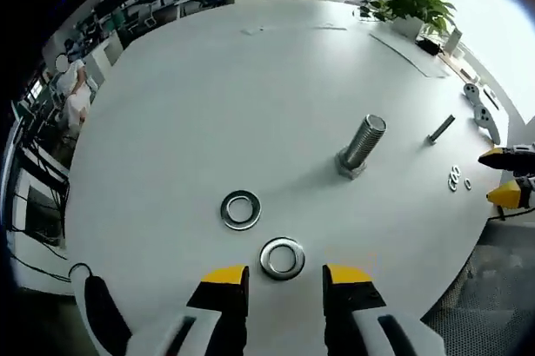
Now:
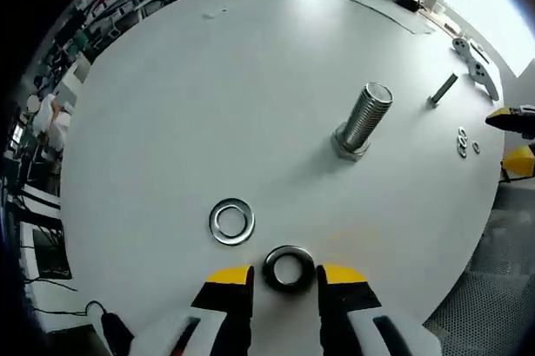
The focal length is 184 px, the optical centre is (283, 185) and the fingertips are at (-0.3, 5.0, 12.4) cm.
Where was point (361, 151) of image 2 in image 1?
[358, 170]
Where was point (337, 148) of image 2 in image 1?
[339, 165]
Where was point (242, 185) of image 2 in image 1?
[253, 181]
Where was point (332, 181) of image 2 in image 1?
[331, 194]
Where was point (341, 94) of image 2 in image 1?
[349, 123]
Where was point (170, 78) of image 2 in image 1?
[201, 81]
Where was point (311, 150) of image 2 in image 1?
[316, 165]
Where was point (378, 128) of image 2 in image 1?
[375, 152]
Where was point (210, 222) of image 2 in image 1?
[222, 208]
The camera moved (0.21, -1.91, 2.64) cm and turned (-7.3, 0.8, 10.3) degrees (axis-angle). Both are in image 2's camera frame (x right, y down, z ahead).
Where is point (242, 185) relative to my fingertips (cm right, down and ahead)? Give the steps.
In image 1: (253, 181)
Lens distortion: small
Without the rotation = (253, 181) rotated by (7.3, -0.8, -10.3) degrees = (248, 163)
Disparity in y = 163 - 185 = -22 px
Pixels from centre = 163 - 185 = -22 px
Depth = (focal length * move down - pixels from centre * move ahead) / disparity = (184 * (-1.91) - (-22) * 2.64) / (-22) = (-351.44 - (-58.08)) / (-22) = -293.36 / (-22) = 13.3 cm
Right of the camera = (x - centre x) * depth / focal length = (242 - 283) * 13.3 / 184 = -3.0 cm
Down from the camera = (y - centre y) * depth / focal length = (185 - 185) * 13.3 / 184 = 0.0 cm
Offset = (right, down, depth) - fingertips = (-3.0, 0.0, 13.3) - (-0.3, 5.0, 12.4) = (-2.7, -5.0, 0.9) cm
Would closing now pinch that exact spot? no
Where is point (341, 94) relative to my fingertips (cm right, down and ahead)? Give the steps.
In image 1: (349, 123)
Lens distortion: too large to triangulate
Depth: about 16.5 cm
Right of the camera: about 6.0 cm
Down from the camera: about -9.4 cm
Offset = (right, down, depth) - fingertips = (6.0, -9.4, 16.5) - (-0.3, 5.0, 12.4) = (6.3, -14.4, 4.1) cm
Would closing now pinch that exact spot? no
